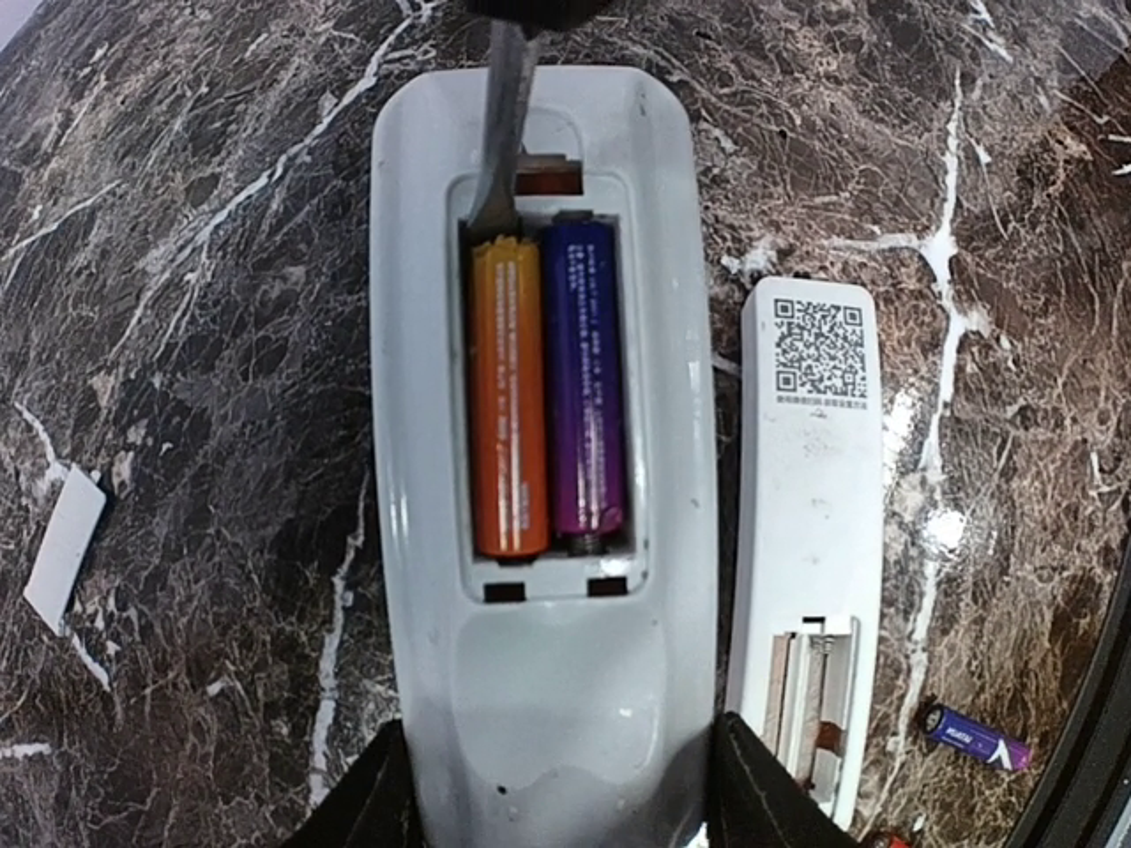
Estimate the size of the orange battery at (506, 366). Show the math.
Actual size ≈ 4.1 cm
Endpoints: (502, 239), (512, 557)
Size in pixels = √((512 − 502)² + (557 − 239)²) = 318 px
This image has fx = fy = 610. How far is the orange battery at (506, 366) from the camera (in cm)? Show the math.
Depth = focal length × actual size / size in pixels = 610 × 4.1 / 318 = 7.9 cm
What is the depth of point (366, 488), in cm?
16.9
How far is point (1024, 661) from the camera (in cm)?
14.1
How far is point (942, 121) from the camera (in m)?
0.179
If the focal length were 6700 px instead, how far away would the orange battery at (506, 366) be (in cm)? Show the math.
Depth = focal length × actual size / size in pixels = 6700 × 4.1 / 318 = 86.4 cm
